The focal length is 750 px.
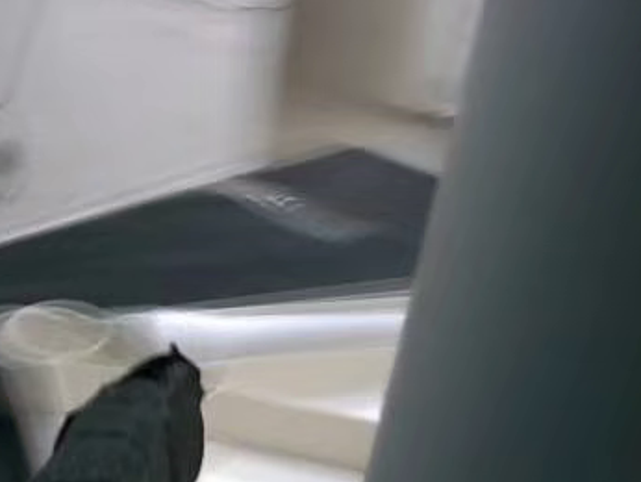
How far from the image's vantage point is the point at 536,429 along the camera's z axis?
5.9 cm

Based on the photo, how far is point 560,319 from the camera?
58 mm

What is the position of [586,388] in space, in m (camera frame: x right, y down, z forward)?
(0.020, 0.011, 0.057)

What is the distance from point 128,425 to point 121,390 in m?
0.012

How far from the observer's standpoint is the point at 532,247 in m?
0.062

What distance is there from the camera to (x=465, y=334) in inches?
2.68

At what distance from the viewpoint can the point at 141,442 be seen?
0.079 m

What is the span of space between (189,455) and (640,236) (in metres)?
0.066

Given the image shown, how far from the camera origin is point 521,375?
2.38 inches

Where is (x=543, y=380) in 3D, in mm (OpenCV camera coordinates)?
(18, 11, 59)

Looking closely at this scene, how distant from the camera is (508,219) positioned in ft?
0.215

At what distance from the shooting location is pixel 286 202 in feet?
2.304

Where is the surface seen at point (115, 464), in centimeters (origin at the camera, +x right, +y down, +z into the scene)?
(-2.1, 2.3, 7.4)

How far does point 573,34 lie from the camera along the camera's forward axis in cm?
6.2

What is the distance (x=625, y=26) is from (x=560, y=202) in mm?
14
